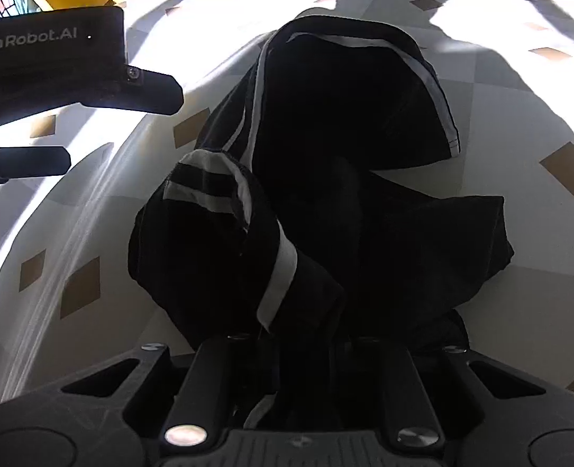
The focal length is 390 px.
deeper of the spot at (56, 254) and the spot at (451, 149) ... The spot at (56, 254)
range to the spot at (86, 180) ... 46.2 cm
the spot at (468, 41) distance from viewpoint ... 40.7 cm
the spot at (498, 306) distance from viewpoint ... 19.5 cm
